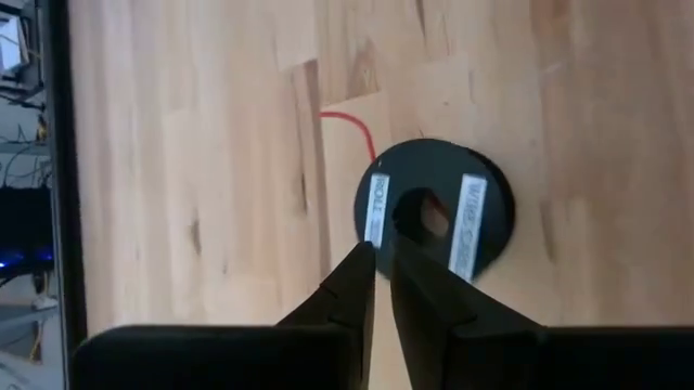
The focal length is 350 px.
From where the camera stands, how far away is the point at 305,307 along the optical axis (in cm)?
6.5

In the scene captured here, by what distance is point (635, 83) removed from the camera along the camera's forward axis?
13.6 cm

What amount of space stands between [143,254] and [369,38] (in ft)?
0.95

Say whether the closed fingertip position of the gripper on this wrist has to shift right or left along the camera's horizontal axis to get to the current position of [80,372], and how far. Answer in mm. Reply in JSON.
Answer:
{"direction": "left", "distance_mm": 37}

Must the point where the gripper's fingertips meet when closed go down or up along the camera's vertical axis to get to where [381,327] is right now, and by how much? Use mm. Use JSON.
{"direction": "down", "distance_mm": 55}

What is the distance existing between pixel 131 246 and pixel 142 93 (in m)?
0.15

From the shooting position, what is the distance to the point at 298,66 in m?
0.23

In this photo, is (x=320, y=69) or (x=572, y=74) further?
(x=320, y=69)

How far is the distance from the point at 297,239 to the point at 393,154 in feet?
0.34

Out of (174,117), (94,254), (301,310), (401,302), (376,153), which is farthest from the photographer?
(94,254)

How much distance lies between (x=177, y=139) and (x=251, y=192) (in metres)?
0.10

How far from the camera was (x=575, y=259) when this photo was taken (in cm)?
14.9

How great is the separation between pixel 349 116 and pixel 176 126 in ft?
0.59

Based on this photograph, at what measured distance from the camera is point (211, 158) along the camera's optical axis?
27.8 centimetres

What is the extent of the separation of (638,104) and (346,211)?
144 millimetres

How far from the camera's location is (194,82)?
0.944 feet

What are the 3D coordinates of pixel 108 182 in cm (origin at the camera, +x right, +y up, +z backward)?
(-25.8, 1.7, -37.2)

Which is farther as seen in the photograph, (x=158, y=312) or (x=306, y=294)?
(x=158, y=312)

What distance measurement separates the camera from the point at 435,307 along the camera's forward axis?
0.07 meters

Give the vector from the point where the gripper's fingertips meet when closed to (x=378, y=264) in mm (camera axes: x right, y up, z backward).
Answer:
(3, -11, -52)

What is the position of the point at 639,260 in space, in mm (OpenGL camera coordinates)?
(114, -25, -137)

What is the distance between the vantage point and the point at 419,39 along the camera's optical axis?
0.603 feet

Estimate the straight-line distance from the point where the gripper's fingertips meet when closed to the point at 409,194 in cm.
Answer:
5.1

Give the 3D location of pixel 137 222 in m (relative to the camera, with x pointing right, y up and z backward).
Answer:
(-0.209, -0.024, -0.342)

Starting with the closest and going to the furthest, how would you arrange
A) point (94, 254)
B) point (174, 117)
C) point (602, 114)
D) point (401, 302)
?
point (401, 302) → point (602, 114) → point (174, 117) → point (94, 254)

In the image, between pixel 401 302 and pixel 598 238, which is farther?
pixel 598 238

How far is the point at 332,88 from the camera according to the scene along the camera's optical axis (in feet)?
0.70
